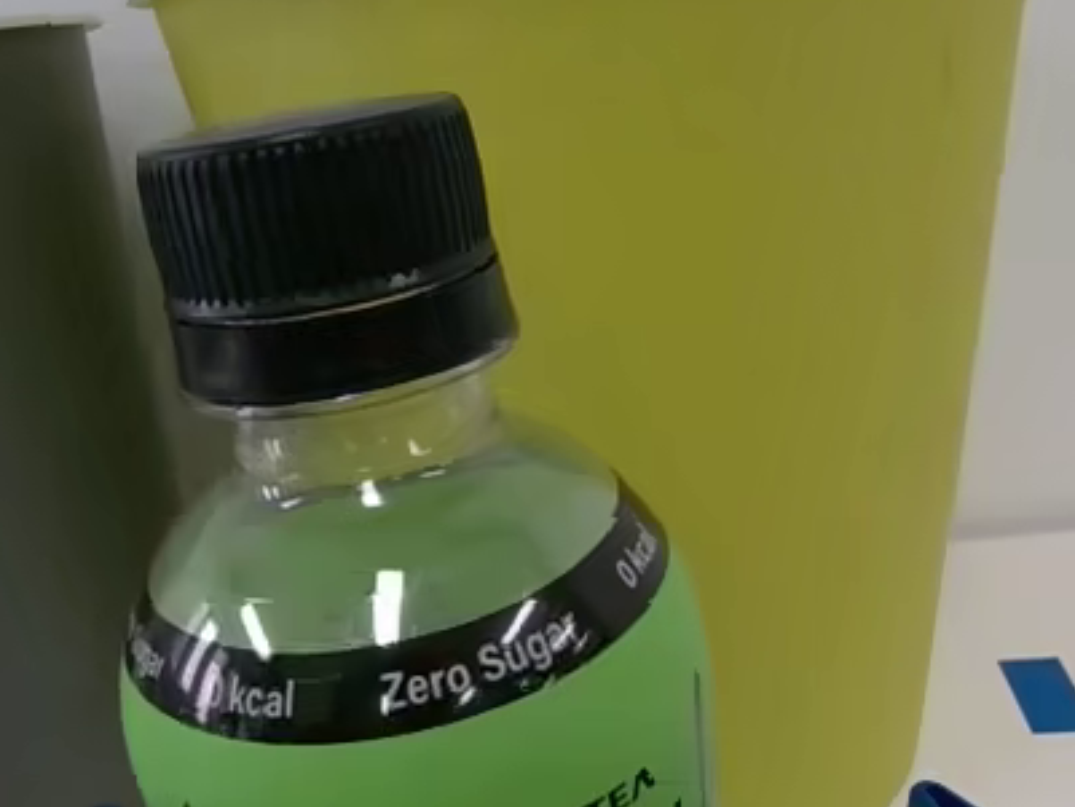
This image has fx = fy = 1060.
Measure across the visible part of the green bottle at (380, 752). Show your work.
Real span: about 5.4 cm
Edge pixels: (137, 773), (706, 725)
Apparent span = sqrt((706 - 137)^2 + (773 - 725)^2) = 571 px
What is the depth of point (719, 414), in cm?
20.8
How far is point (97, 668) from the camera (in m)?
0.30
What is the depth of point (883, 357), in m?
0.22
